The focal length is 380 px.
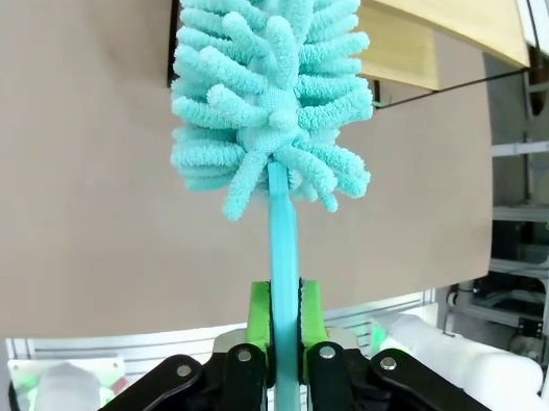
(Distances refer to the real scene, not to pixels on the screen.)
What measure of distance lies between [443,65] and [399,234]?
421 millimetres

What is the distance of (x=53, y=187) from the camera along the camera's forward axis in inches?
19.23

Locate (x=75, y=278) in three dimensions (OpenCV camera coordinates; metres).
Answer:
(-0.297, 0.110, 0.505)

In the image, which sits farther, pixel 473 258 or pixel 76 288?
pixel 473 258

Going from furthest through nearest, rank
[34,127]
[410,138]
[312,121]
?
[410,138] > [34,127] > [312,121]

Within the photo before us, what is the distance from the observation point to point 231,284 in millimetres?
605

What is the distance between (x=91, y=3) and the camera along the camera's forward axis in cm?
49.2

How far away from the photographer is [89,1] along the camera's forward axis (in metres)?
0.490

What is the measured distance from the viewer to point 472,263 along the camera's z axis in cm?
85.2

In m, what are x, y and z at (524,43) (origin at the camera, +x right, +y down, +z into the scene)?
(0.339, -0.216, 0.397)

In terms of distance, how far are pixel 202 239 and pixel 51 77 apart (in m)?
0.349

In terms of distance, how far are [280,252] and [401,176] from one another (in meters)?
0.661

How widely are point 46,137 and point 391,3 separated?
486 millimetres

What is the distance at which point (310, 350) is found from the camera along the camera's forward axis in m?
0.110

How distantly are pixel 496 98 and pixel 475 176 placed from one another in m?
1.990

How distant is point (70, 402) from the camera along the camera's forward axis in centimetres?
50.6

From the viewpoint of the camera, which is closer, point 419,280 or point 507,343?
point 419,280

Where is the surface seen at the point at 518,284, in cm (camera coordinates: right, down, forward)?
(165.9, 54.0, 216.2)

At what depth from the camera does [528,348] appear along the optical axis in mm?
1588

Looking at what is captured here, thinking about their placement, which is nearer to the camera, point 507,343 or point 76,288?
point 76,288

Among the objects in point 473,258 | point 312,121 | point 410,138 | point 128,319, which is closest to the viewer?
point 312,121

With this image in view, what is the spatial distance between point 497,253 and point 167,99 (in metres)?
2.298

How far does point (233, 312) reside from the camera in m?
0.608
